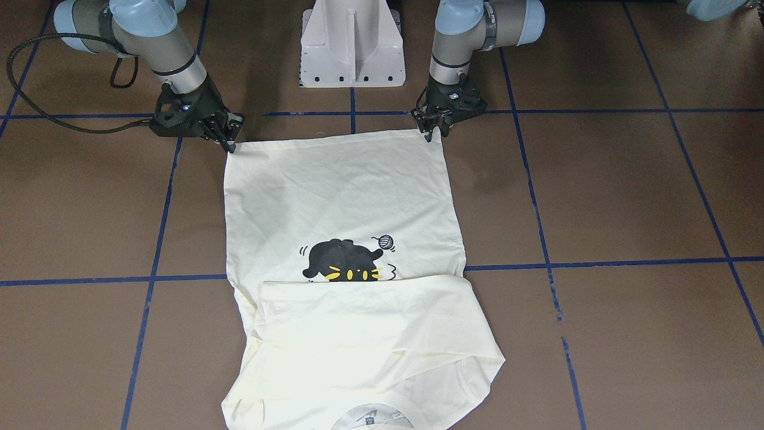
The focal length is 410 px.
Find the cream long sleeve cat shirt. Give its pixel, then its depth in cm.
(359, 309), 79.9 cm
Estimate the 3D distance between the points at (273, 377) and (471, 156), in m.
0.633
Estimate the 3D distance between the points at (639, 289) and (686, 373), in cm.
16.8
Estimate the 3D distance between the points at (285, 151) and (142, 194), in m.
0.315
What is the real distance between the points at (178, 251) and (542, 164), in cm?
82.3
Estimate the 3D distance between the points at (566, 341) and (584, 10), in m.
0.955
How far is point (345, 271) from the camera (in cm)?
83.3
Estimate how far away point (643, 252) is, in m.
0.883
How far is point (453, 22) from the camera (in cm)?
69.1
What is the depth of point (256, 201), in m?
0.888
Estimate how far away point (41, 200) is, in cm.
86.6
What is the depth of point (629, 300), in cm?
83.8
